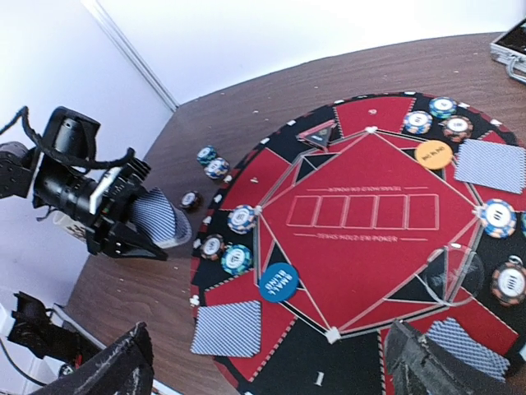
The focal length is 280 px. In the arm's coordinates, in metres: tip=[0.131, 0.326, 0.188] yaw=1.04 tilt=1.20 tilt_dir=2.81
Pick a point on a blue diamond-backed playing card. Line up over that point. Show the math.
Blue diamond-backed playing card: at (494, 164)
Where the gripper would land: (361, 371)
Error right in the image ≈ 0.211 m
Error up in the image ≈ 0.175 m
Image right, in the arm's axes = (cos(yaw), sin(yaw)) = (cos(1.04), sin(1.04)) = (0.506, 0.862)
Image up, in the arm's axes = (-sin(yaw), cos(yaw)) = (-0.862, 0.506)
Move = error right × image right + error up × image up = 0.211 × (0.506, 0.862) + 0.175 × (-0.862, 0.506) = (-0.044, 0.270) m
Target = tip + move = (0.131, 0.326) + (-0.044, 0.270) = (0.087, 0.596) m
Length of the move = √((-0.044)² + 0.270²) = 0.274 m
Lined up to begin with (within 0.02 m)? 0.274 ≥ 0.02, so no
